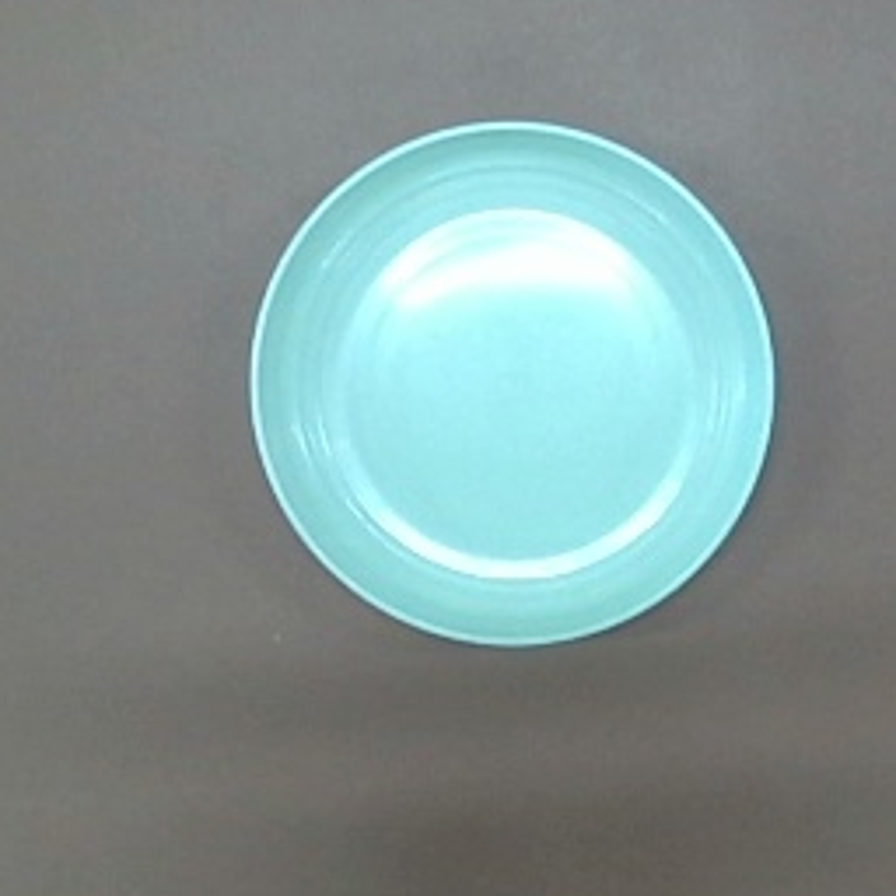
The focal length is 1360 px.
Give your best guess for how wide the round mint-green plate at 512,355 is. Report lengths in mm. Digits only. 195
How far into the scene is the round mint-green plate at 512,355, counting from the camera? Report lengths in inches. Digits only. 20.8
